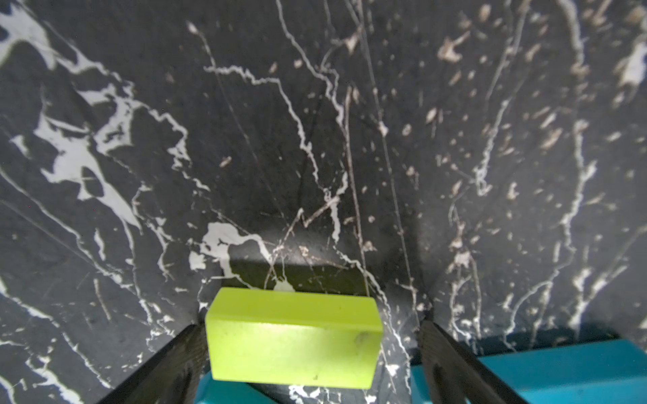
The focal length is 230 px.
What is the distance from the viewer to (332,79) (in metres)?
0.063

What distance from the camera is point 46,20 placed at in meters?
0.059

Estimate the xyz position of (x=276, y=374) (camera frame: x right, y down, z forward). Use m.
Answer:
(-0.014, 0.059, 0.084)

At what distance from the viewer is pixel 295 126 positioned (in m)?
0.068

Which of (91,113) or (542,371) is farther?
(542,371)

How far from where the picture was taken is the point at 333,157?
7.1cm

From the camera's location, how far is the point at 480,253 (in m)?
0.083

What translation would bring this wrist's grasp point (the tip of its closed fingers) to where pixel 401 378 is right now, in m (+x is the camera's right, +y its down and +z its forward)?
(0.041, 0.026, 0.011)

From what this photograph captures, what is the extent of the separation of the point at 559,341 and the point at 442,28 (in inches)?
5.01

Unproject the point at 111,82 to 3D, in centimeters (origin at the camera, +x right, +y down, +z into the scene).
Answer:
(-5.7, -3.3, 6.4)

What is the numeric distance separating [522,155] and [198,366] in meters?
0.131

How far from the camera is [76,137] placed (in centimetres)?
6.9

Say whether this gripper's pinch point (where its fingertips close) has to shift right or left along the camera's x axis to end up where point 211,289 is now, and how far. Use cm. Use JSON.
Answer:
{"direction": "left", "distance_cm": 4.1}

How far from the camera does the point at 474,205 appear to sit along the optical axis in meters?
0.076

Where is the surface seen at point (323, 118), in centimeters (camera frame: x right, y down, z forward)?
(0.3, -2.4, 6.7)

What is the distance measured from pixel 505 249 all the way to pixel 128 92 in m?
0.132

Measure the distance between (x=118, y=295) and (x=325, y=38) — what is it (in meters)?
0.115

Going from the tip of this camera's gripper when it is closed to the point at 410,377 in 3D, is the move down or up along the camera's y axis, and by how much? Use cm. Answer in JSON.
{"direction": "down", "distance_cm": 2.4}

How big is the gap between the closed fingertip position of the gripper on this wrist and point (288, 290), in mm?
23

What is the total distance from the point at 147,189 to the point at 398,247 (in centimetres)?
8.9

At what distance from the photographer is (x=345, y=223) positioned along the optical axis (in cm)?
7.9

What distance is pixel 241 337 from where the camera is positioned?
0.255 ft

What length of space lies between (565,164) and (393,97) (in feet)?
0.195

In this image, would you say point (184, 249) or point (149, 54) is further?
point (184, 249)
